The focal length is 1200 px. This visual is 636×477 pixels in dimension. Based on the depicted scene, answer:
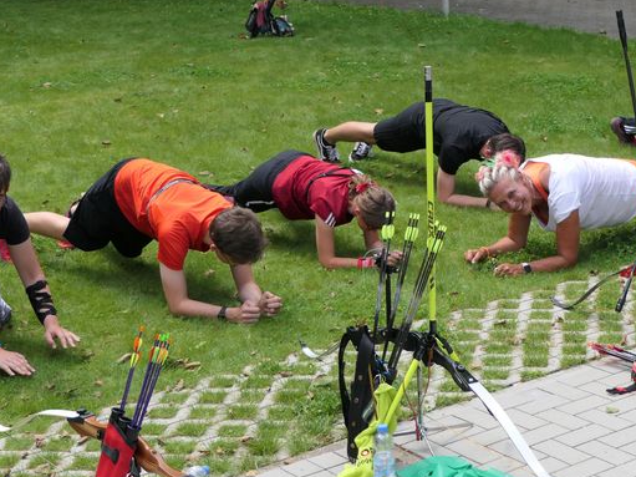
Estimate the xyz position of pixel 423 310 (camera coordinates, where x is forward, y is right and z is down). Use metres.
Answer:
(7.07, 0.62, 0.43)

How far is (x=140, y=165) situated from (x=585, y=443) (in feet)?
11.2

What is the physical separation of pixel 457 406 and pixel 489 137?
3011 millimetres

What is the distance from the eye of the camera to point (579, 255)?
26.1 ft

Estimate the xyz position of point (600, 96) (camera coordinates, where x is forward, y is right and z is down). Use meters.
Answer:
(11.79, 2.81, -1.41)

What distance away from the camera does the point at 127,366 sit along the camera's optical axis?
21.5ft

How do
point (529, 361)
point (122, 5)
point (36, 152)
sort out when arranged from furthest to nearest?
1. point (122, 5)
2. point (36, 152)
3. point (529, 361)

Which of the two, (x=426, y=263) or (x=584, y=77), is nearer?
(x=426, y=263)

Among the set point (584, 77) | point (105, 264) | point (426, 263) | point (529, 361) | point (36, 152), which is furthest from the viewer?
point (584, 77)

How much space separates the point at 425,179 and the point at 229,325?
3212mm

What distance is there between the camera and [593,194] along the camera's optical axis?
755 centimetres

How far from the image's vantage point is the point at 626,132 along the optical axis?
10274 millimetres

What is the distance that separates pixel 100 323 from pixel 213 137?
153 inches

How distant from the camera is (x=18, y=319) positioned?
7.11m

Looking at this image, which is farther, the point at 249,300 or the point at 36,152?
the point at 36,152

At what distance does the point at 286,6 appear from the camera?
16.9 m

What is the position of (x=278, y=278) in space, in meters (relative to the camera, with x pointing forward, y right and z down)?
(7.73, -0.25, 0.26)

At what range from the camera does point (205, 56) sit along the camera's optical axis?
1404 cm

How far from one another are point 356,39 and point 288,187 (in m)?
7.28

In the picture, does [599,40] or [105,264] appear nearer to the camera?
[105,264]

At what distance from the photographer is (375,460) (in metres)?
4.97

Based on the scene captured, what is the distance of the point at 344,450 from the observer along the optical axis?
549cm

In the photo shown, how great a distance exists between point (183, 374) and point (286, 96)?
6002mm
